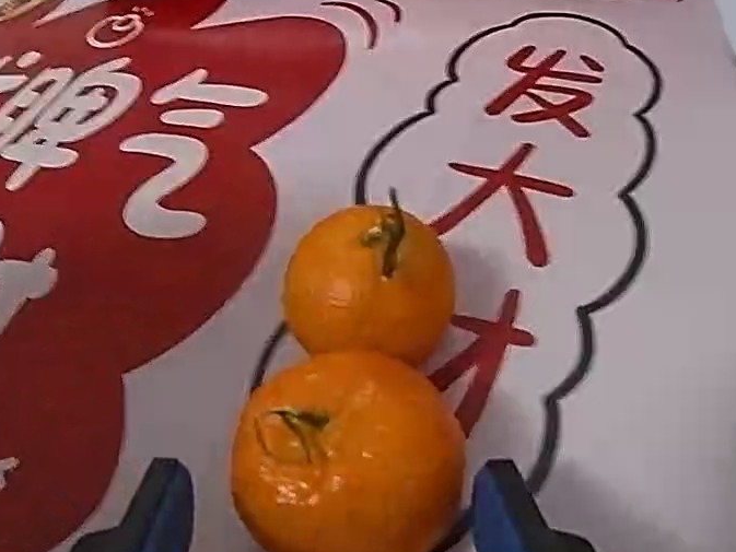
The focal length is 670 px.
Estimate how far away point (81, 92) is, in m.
0.265
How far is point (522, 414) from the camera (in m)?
0.147
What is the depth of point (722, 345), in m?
0.147
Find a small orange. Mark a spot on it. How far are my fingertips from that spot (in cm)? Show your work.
Where the fingertips would meet: at (337, 484), depth ~ 12.9 cm
Small orange: at (343, 447), depth ~ 11.0 cm
Ahead = object depth - fingertip depth = 11.0 - 12.9 = -1.9 cm
Right of the fingertips ~ 0.1 cm
Down from the fingertips ~ -1.2 cm
Distance = sqrt(ahead**2 + right**2 + down**2) = sqrt((-1.9)**2 + 0.1**2 + (-1.2)**2) = 2.2 cm
